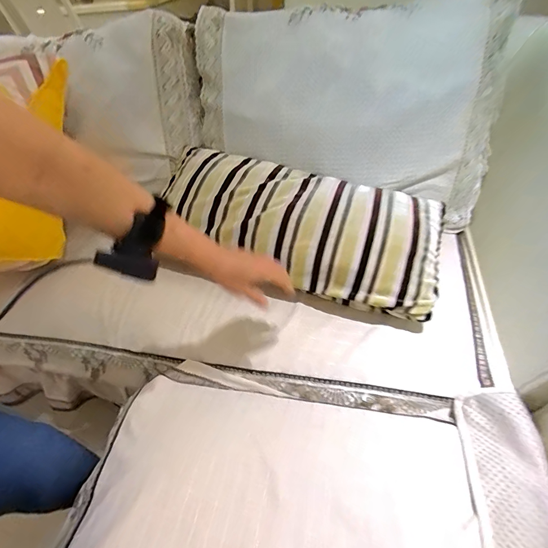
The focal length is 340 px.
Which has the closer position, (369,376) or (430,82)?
(369,376)

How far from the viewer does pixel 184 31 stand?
870 millimetres

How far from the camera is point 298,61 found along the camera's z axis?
0.813m

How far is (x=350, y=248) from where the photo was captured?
0.665 meters

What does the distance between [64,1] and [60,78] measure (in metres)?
1.691

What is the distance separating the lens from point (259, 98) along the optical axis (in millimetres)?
843

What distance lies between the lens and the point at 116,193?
0.357 meters

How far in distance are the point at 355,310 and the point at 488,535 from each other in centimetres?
39.4

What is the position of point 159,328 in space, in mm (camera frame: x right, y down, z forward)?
(-248, 118, 727)

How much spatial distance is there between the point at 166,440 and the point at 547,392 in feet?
2.084

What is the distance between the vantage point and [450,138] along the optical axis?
834mm

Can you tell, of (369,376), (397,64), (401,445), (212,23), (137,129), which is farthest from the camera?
(137,129)

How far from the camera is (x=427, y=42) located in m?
0.708

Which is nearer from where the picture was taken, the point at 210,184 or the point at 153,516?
the point at 153,516

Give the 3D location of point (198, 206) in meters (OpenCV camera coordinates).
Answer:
(-0.167, -0.149, 0.746)

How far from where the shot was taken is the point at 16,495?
20.28 inches

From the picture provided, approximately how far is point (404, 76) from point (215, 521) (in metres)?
0.916

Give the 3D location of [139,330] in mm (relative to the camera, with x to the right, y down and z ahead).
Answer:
(-295, 124, 737)

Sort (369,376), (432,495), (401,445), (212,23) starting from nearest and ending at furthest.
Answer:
(432,495) < (401,445) < (369,376) < (212,23)

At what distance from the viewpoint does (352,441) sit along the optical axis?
54.5 centimetres

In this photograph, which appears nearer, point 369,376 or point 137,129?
point 369,376

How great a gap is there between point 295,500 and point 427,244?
511 mm

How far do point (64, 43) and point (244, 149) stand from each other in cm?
61.1
